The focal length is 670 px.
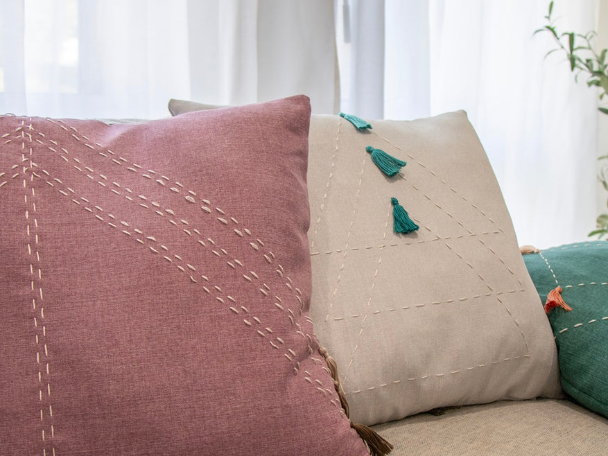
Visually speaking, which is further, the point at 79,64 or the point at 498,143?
the point at 498,143

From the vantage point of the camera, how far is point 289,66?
5.58ft

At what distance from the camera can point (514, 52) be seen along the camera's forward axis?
224 cm

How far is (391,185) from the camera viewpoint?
1035mm

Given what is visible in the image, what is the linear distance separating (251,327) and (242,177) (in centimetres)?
18

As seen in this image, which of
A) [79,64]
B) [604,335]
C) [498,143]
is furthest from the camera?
[498,143]

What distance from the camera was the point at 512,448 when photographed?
863 millimetres

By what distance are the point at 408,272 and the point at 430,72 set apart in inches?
49.6

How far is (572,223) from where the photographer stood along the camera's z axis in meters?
2.49

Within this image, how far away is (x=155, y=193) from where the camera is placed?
76 centimetres

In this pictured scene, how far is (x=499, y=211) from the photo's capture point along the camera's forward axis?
1.09 metres

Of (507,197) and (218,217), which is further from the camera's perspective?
(507,197)

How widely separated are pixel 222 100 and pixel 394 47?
0.61 m

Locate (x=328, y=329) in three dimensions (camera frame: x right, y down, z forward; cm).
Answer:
(3, 13, 88)

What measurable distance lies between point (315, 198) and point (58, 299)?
41cm

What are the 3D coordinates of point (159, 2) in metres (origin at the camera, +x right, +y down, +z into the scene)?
(-0.31, -0.49, 1.48)

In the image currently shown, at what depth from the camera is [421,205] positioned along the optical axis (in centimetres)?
103

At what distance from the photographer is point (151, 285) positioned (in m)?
0.71

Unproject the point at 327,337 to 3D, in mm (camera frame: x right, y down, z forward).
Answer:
(32, 144, 875)

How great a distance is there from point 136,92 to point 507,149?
1339mm

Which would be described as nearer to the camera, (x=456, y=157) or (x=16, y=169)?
(x=16, y=169)

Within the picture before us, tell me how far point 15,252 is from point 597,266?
897 millimetres

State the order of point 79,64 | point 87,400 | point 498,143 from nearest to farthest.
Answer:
point 87,400
point 79,64
point 498,143
